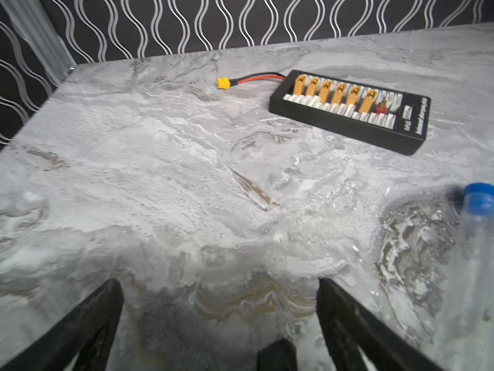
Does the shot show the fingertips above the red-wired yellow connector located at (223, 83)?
No.
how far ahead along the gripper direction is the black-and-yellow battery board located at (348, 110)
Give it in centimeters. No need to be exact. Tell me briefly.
Around 15 cm to go.
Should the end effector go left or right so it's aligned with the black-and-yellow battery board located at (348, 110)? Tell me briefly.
Looks like right.
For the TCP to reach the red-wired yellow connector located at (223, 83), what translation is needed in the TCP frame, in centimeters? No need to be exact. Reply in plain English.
To get to the red-wired yellow connector located at (223, 83): 0 cm right, 6 cm up and 24 cm forward.
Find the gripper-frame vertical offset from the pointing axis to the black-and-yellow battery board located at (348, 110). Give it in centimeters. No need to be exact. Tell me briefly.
Approximately 5 cm up.
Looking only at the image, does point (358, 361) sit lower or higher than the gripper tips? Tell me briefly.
In the image, point (358, 361) appears lower than the gripper tips.
